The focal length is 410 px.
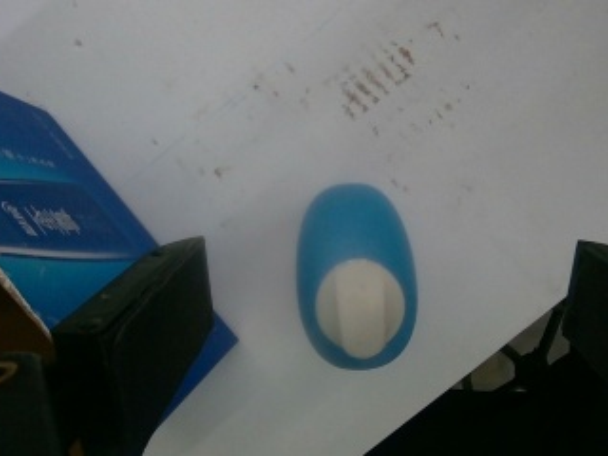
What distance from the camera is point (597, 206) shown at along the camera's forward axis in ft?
1.043

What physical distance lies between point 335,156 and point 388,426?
0.228m

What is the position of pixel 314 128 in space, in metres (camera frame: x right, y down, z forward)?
(0.009, -0.081, 0.338)

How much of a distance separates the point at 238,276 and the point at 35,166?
0.156 metres

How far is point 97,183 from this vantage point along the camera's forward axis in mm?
334

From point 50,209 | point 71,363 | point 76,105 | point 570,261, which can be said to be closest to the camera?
point 71,363

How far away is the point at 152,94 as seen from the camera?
13.72 inches

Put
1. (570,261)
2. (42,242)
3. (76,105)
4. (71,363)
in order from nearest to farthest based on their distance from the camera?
(71,363) → (42,242) → (570,261) → (76,105)

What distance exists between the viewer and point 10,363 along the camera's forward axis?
0.065 m

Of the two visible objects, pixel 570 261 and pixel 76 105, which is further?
pixel 76 105

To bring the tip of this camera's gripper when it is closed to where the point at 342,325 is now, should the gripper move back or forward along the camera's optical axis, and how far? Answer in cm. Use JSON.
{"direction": "forward", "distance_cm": 3.2}

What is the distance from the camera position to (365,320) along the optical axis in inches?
5.54

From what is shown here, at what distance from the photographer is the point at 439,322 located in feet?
1.088

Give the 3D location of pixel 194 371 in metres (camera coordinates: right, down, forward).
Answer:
(-0.069, 0.092, 0.272)

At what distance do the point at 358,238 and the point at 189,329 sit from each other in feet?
0.301

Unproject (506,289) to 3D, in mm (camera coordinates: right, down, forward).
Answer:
(167, 51, 326)

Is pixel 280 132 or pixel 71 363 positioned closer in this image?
pixel 71 363

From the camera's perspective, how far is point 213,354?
0.302 meters

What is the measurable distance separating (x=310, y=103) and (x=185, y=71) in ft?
0.346

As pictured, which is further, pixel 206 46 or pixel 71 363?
pixel 206 46

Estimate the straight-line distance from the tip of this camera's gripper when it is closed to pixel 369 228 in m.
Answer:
0.062

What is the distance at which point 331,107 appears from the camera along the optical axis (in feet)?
1.103

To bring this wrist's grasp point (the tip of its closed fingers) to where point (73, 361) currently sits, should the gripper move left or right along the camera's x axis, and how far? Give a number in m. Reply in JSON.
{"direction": "left", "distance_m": 0.055}

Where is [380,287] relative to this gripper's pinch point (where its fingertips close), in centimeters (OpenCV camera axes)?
(0.7, 1.4, 3.2)

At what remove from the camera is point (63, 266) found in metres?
0.224

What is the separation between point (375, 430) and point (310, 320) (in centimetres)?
22.9

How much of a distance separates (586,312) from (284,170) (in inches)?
10.89
